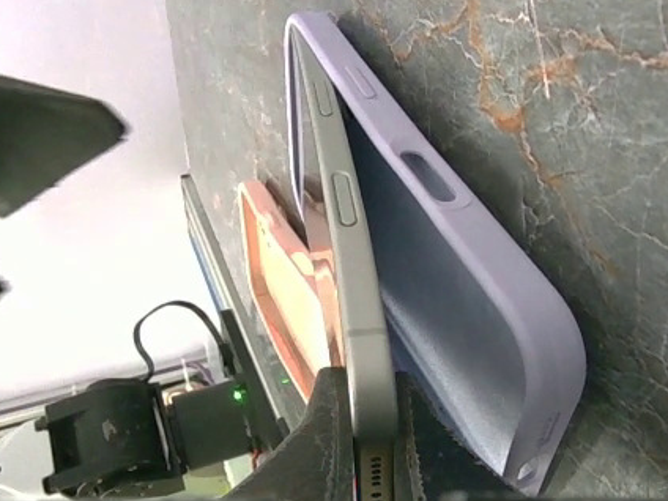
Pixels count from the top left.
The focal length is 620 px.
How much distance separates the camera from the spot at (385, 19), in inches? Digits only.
6.5
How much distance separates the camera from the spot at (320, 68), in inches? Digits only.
6.9
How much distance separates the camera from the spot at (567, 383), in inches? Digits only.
4.2
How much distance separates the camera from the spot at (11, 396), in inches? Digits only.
32.3
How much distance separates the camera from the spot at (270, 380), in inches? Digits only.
17.9
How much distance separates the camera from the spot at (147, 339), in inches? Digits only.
33.4
